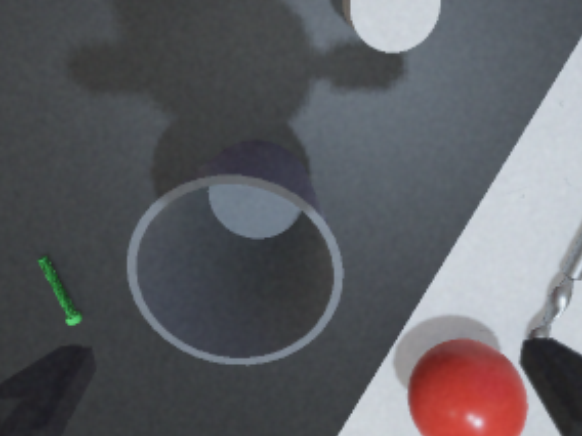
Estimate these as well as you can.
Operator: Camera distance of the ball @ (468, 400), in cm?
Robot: Roughly 24.2 centimeters from the viewpoint.
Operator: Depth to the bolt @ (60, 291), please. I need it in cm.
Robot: About 27.8 centimeters.
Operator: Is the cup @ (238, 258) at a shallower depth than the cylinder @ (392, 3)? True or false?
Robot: false
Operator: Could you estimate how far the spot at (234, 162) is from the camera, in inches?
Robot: That's 7.5 inches.
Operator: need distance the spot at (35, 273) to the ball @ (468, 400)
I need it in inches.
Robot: I'd say 8.5 inches.
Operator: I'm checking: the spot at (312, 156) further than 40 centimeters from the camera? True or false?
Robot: false
